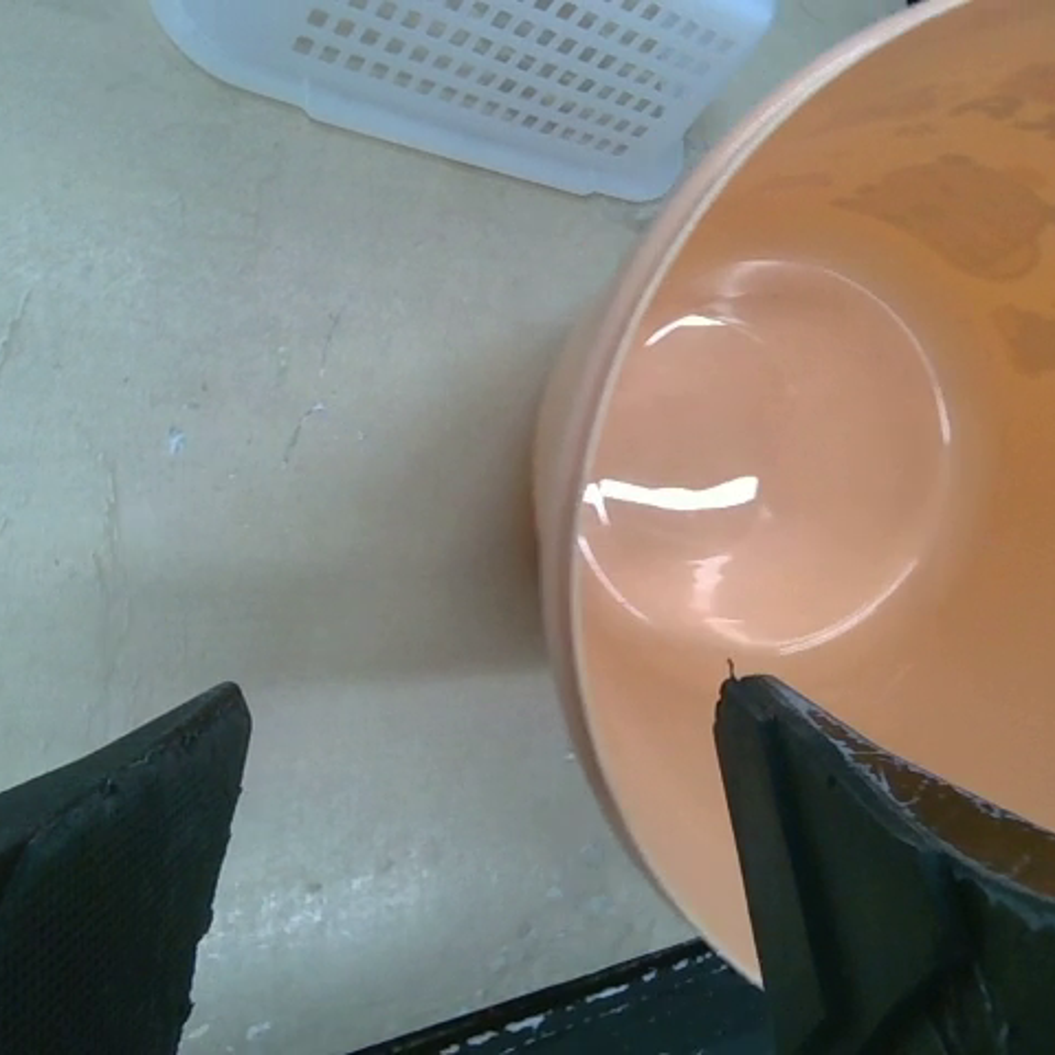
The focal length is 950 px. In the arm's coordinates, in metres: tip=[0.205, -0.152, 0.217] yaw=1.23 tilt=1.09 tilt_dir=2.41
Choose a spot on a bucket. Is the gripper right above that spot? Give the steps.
Bucket: at (1003, 440)
Spot straight below the gripper: (151, 673)
Gap right in the picture ≈ 0.193 m
Gap up in the picture ≈ 0.070 m
Picture right, in the arm's axes = (cos(yaw), sin(yaw)) = (cos(1.23), sin(1.23)) = (0.334, 0.942)
Picture up, in the arm's axes = (-sin(yaw), cos(yaw)) = (-0.942, 0.334)
Move = gap right · picture right + gap up · picture up = 0.193 · (0.334, 0.942) + 0.070 · (-0.942, 0.334) = (-0.001, 0.205) m
Target = tip + move = (0.205, -0.152) + (-0.001, 0.205) = (0.204, 0.053) m
Distance to move = √((-0.001)² + 0.205²) = 0.205 m
Lined up (within 0.02 m)? 0.205 ≥ 0.02, so no
